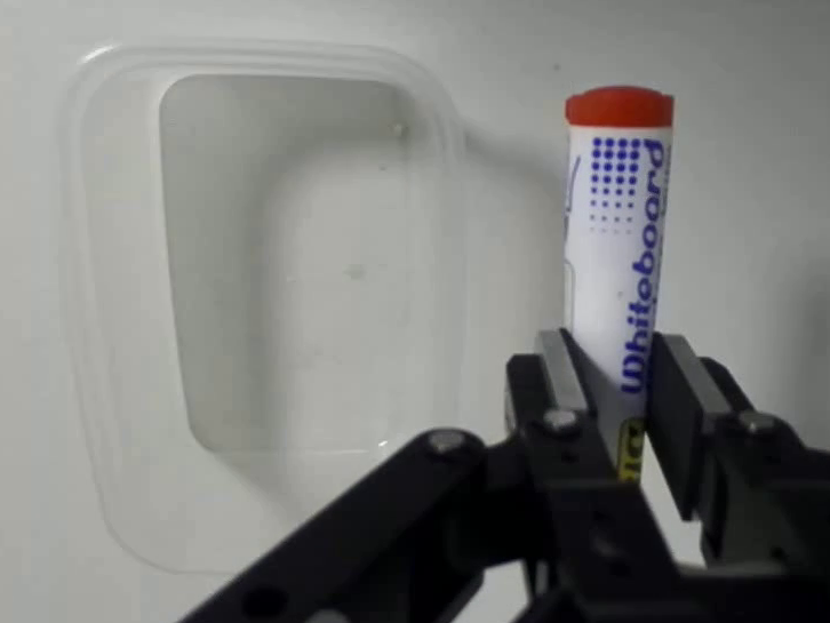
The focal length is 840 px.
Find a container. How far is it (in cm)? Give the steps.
Position in the image: (264, 249)
Opposite edges: (65, 307), (462, 307)
Size in the image = 462 - 65 = 397 px
Actual size ≈ 13.7 cm
Depth = focal length · actual size / size in the image = 840 · 13.7 / 397 = 29.0 cm
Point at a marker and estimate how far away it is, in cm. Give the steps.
Position in the image: (620, 116)
Opposite edges: (565, 282), (657, 284)
Size in the image = √((657 - 565)² + (284 - 282)²) = 92 px
Actual size ≈ 1.8 cm
Depth = focal length · actual size / size in the image = 840 · 1.8 / 92 = 16.4 cm
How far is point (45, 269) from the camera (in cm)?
28.1
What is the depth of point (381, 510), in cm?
10.7
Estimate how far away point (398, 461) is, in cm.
11.9
